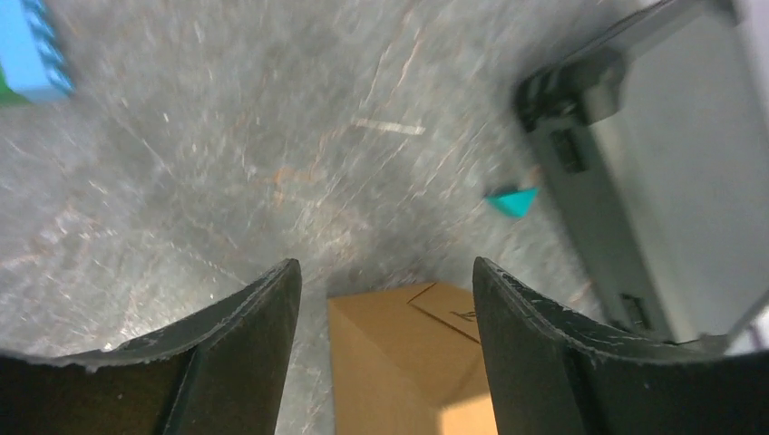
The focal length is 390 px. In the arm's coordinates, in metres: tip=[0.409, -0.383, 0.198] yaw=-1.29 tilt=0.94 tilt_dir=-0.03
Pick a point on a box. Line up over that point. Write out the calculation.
Box: at (407, 357)
Spot straight below the gripper: (302, 241)
Error right in the image ≈ 0.031 m
Error up in the image ≈ -0.056 m
Image right, in the arm's axes = (cos(yaw), sin(yaw)) = (cos(-1.29), sin(-1.29)) = (0.277, -0.961)
Image up, in the arm's axes = (-sin(yaw), cos(yaw)) = (0.961, 0.277)
Move = error right × image right + error up × image up = 0.031 × (0.277, -0.961) + (-0.056) × (0.961, 0.277) = (-0.045, -0.045) m
Goal = tip + move = (0.409, -0.383) + (-0.045, -0.045) = (0.364, -0.428) m
Distance to move = √((-0.045)² + (-0.045)²) = 0.064 m
Already lined up (within 0.02 m)? 0.064 ≥ 0.02, so no
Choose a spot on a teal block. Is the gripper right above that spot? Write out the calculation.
Teal block: at (511, 203)
Spot straight below the gripper: (302, 241)
Error right in the image ≈ 0.191 m
Error up in the image ≈ 0.030 m
Image right, in the arm's axes = (cos(yaw), sin(yaw)) = (cos(-1.29), sin(-1.29)) = (0.277, -0.961)
Image up, in the arm's axes = (-sin(yaw), cos(yaw)) = (0.961, 0.277)
Move = error right × image right + error up × image up = 0.191 × (0.277, -0.961) + 0.030 × (0.961, 0.277) = (0.082, -0.175) m
Goal = tip + move = (0.409, -0.383) + (0.082, -0.175) = (0.491, -0.558) m
Distance to move = √(0.082² + (-0.175)²) = 0.193 m
Lined up (within 0.02 m)? 0.193 ≥ 0.02, so no
